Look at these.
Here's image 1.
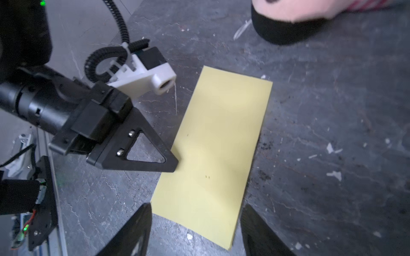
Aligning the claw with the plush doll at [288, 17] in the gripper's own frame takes 9.8 centimeters right and 11.7 centimeters up.
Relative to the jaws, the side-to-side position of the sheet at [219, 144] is 3.3 centimeters right.
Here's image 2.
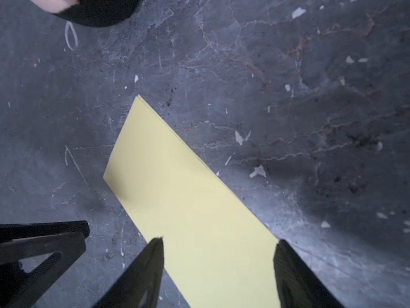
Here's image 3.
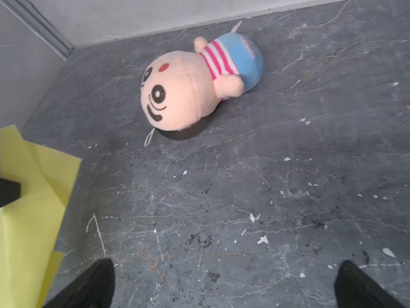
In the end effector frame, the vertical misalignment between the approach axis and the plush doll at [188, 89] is 1.3 centimeters up.
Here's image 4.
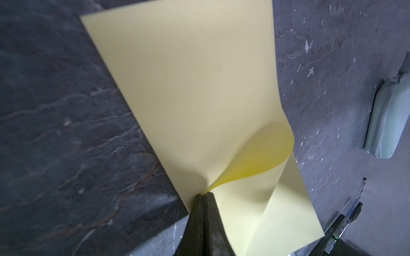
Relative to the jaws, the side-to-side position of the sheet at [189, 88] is 0.7 centimeters left.
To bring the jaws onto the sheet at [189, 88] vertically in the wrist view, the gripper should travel 6.9 centimeters up.
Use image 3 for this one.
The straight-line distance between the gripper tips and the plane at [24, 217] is 25.0 centimeters.
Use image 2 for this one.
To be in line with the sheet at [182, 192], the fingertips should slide 2.9 centimeters left.
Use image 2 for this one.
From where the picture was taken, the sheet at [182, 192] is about 15.6 centimeters away.
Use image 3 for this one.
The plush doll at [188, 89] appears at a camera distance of 27.4 centimeters.
